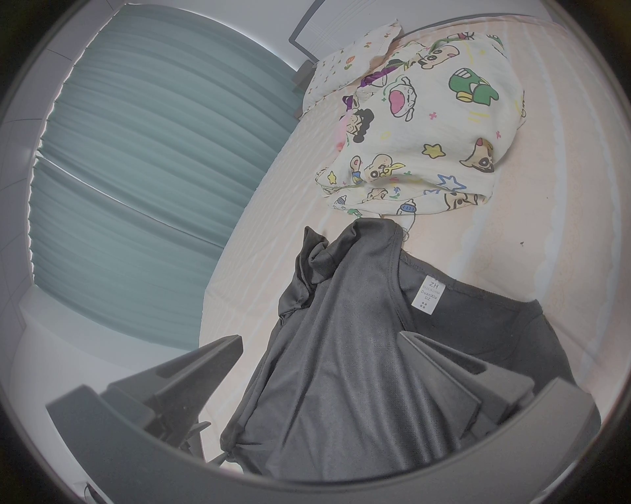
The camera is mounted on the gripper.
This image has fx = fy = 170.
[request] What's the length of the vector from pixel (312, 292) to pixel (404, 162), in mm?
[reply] Around 207 millimetres.
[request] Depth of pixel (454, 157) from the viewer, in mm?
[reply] Around 120 millimetres.
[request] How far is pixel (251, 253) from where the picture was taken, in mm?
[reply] Around 577 millimetres.
